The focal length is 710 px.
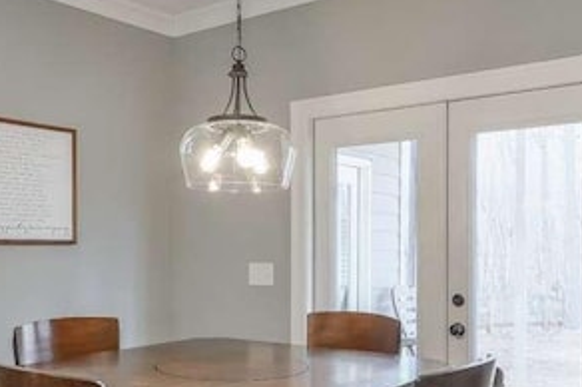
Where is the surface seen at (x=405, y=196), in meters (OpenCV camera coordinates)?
(0.53, 0.02, 3.36)

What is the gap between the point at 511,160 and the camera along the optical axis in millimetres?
3071

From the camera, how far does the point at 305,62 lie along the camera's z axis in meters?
3.69

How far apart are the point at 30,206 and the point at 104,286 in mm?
623

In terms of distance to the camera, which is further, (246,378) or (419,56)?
(419,56)

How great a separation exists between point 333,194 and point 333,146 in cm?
24

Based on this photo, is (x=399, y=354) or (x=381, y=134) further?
(x=381, y=134)

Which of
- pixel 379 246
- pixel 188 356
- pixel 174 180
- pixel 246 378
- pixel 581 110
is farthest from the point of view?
pixel 174 180

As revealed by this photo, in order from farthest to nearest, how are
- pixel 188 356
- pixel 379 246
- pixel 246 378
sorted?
pixel 379 246 → pixel 188 356 → pixel 246 378

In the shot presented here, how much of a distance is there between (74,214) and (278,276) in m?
1.11

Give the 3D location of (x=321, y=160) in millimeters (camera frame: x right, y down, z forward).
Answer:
(151, -162, 3637)

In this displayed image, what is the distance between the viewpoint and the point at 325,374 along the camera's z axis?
2.12 m

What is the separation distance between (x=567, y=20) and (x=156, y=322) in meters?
2.60

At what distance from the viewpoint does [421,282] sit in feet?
10.7

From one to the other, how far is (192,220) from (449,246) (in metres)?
1.56

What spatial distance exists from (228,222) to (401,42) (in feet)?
4.37

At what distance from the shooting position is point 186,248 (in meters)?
4.10

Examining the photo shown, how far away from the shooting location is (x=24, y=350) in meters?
2.36

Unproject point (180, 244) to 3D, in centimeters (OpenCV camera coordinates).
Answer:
(-66, 30, 413)

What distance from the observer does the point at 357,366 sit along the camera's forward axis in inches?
89.1

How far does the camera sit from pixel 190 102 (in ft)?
13.6

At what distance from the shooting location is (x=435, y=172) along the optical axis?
10.6ft

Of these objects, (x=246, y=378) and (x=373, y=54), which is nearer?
(x=246, y=378)
